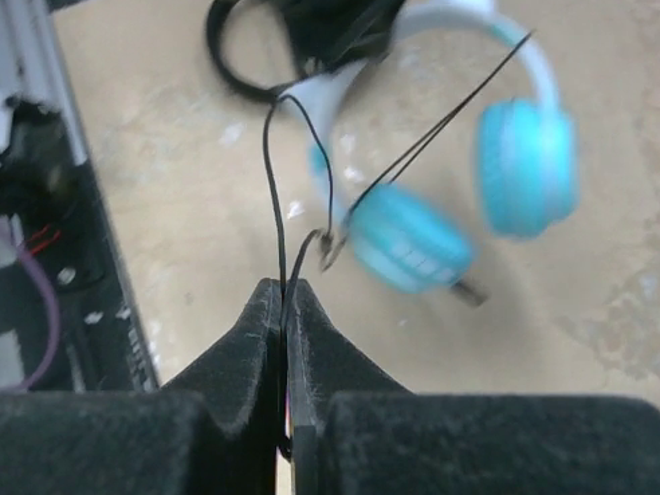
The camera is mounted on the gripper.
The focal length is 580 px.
Question: How far into the scene is the spot at (x=616, y=42), counting from the camera?
(A) 115.5cm
(B) 64.6cm
(C) 206.6cm
(D) 36.1cm
Answer: (B) 64.6cm

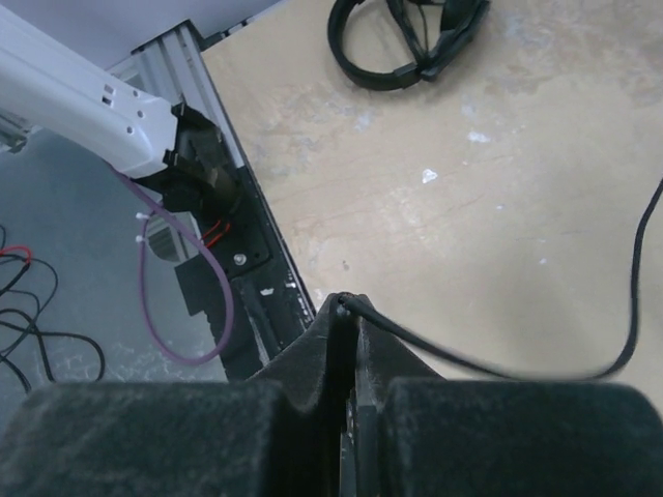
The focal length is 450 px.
Question: How far into the scene is the spot at (x=485, y=373), counting from the camera?
(A) 23.8cm
(B) 42.8cm
Answer: (B) 42.8cm

